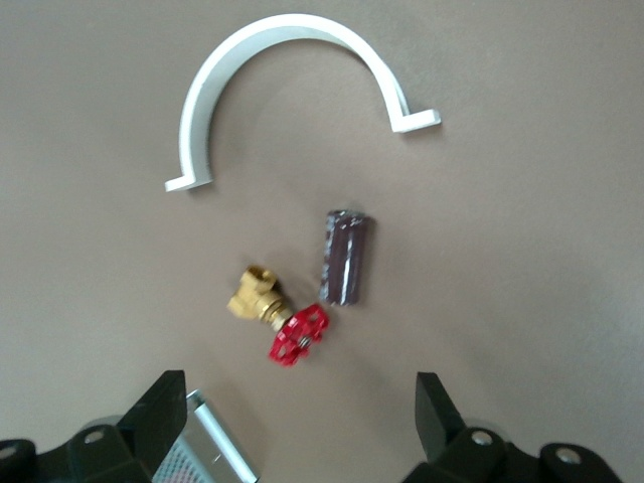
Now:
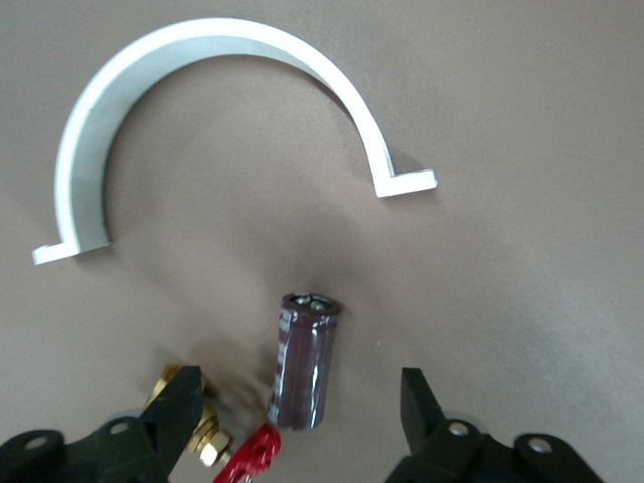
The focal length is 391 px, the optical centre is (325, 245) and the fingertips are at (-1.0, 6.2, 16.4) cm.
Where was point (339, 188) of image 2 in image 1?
[370, 131]
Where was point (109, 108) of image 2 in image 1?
[213, 82]
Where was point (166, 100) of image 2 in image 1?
[250, 75]
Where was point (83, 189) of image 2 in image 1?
[196, 139]
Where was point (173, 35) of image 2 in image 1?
[255, 29]
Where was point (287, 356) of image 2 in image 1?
[331, 249]
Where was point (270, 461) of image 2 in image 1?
[321, 334]
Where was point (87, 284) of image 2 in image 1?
[197, 209]
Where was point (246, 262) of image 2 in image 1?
[304, 190]
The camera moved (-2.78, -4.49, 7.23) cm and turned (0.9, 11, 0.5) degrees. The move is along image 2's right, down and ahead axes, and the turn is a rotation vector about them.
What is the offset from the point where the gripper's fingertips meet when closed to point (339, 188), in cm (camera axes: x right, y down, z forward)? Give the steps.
In image 1: (370, 131)
Lens distortion: small
With the camera's turn undone = (370, 131) rotated by (-0.9, -11, -0.5) degrees = (294, 138)
Parallax in y = 138 - 188 = -50 px
Pixels from centre = 138 - 245 = -107 px
Depth = (focal length * move down - pixels from centre * move ahead) / parallax = (391 * (-4.49) - (-107) * 7.23) / (-50) = (-1755.59 - (-773.61)) / (-50) = -981.98 / (-50) = 19.6 cm
Right of the camera = (x - centre x) * depth / focal length = (339 - 325) * 19.6 / 391 = 0.7 cm
Down from the camera = (y - centre y) * depth / focal length = (188 - 245) * 19.6 / 391 = -2.9 cm
Offset = (right, down, depth) - fingertips = (0.7, -2.9, 19.6) - (-1.0, 6.2, 16.4) = (1.7, -9.1, 3.2) cm
Is that point where the fingertips would close? no
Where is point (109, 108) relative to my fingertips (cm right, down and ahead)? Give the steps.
In image 1: (213, 82)
Lens distortion: small
With the camera's turn undone = (213, 82) rotated by (-0.9, -11, -0.5) degrees = (125, 78)
Parallax in y = 78 - 108 = -30 px
Pixels from centre = 78 - 245 = -167 px
Depth = (focal length * move down - pixels from centre * move ahead) / parallax = (391 * (-4.49) - (-167) * 7.23) / (-30) = (-1755.59 - (-1207.41)) / (-30) = -548.18 / (-30) = 18.3 cm
Right of the camera = (x - centre x) * depth / focal length = (109 - 325) * 18.3 / 391 = -10.1 cm
Down from the camera = (y - centre y) * depth / focal length = (108 - 245) * 18.3 / 391 = -6.4 cm
Offset = (right, down, depth) - fingertips = (-10.1, -6.4, 18.3) - (-1.0, 6.2, 16.4) = (-9.1, -12.6, 1.9) cm
Is that point where the fingertips would close? no
